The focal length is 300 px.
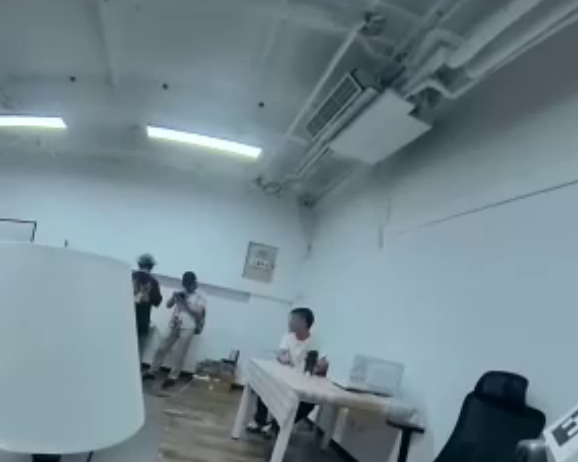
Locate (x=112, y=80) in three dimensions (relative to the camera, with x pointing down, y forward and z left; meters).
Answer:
(-1.723, 2.916, 1.666)

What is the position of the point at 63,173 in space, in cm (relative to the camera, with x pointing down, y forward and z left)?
(-103.2, 365.8, 300.5)

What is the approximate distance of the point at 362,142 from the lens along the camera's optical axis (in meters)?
3.06

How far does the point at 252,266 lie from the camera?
441.8 centimetres

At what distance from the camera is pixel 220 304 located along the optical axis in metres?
4.15

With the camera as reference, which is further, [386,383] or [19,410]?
[386,383]

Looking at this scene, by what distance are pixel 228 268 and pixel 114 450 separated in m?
3.87

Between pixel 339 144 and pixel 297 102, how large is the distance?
2.203ft

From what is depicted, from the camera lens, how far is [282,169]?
14.433 ft

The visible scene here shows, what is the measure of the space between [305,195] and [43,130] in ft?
12.61

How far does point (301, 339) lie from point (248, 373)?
0.65 m

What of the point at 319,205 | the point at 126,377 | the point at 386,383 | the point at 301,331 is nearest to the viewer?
the point at 126,377

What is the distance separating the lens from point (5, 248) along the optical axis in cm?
19.2

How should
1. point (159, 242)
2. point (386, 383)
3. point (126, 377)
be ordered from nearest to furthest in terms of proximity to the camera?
point (126, 377)
point (386, 383)
point (159, 242)

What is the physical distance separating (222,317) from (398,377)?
2.69 metres

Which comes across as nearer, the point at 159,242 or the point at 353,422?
the point at 353,422

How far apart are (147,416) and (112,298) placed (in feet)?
2.08

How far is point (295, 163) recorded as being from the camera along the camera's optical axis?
4.27m

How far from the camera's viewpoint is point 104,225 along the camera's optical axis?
3709 millimetres

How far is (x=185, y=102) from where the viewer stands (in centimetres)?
338.1

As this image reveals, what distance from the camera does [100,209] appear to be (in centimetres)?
373.7

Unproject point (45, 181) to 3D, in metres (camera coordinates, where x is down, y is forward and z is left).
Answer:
(-0.948, 3.532, 3.258)

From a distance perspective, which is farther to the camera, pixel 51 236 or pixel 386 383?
pixel 51 236
